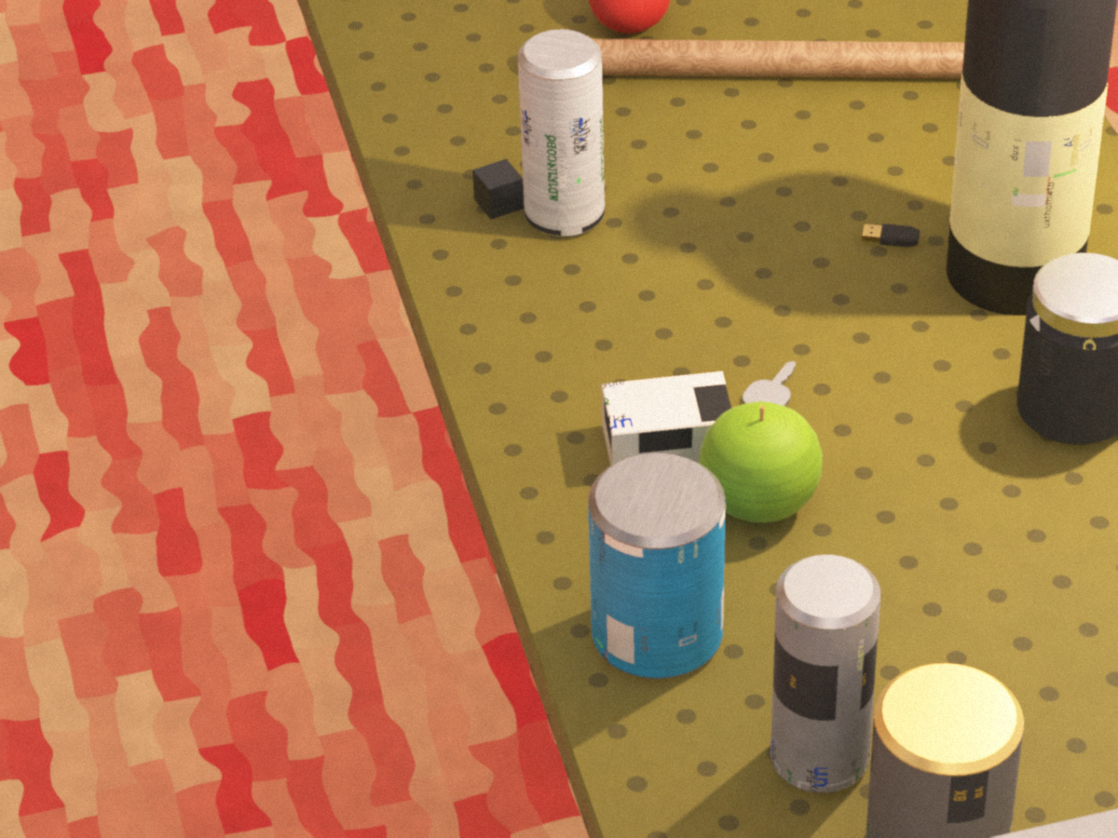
Taking depth into account, what's the distance between the box near <661, 414> and the jar near <1071, 351> in feet?

0.8

Measure the straight-line distance from the can near <944, 755> to the key near <771, 388>. Give it in feet.

1.4

Quick one: depth of the key near <771, 388> in feet?

5.8

Which is closest to the camera between the can near <944, 755> and the spot at <590, 117>?

can near <944, 755>

